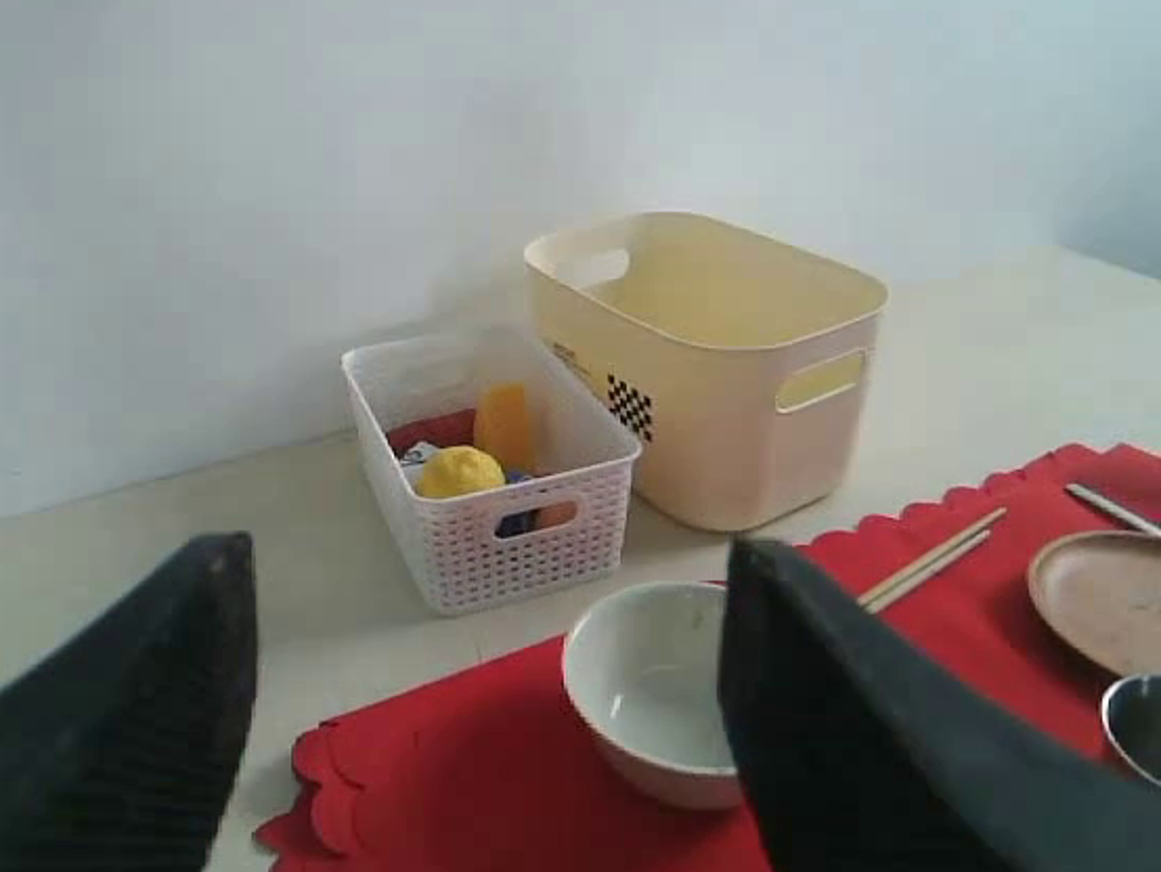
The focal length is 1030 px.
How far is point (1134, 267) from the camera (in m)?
1.191
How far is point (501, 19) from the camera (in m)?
0.730
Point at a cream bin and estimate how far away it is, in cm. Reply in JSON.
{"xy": [721, 367], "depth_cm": 61.4}
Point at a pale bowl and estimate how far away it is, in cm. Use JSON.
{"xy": [650, 684], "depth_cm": 54.2}
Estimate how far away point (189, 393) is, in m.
0.751
